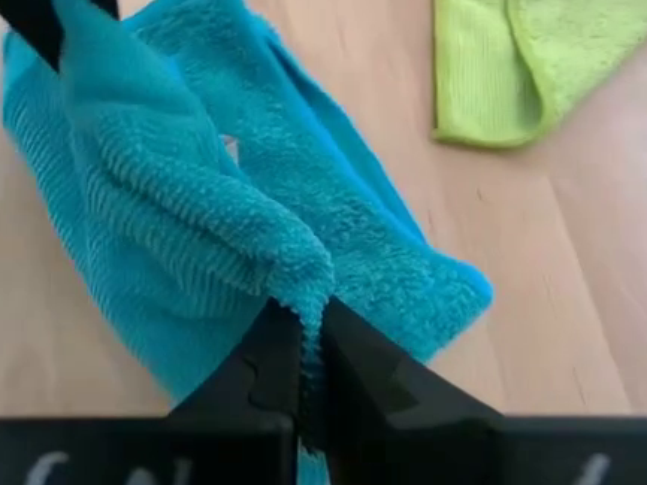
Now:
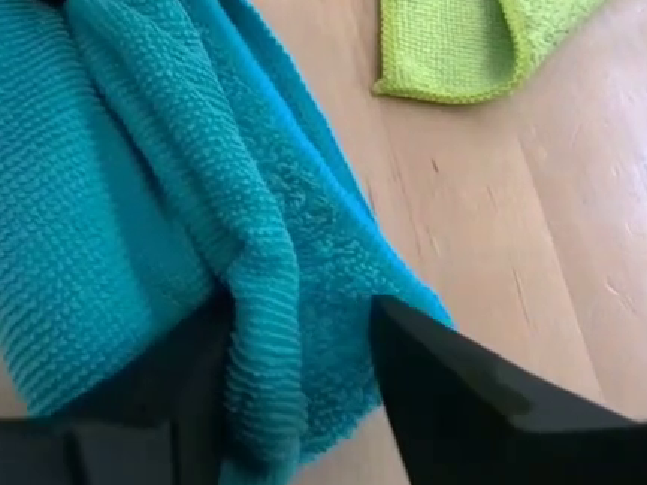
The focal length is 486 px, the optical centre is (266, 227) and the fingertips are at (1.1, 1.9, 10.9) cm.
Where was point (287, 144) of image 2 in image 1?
[349, 183]
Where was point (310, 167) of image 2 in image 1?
[368, 198]
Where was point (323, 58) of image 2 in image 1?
[392, 114]
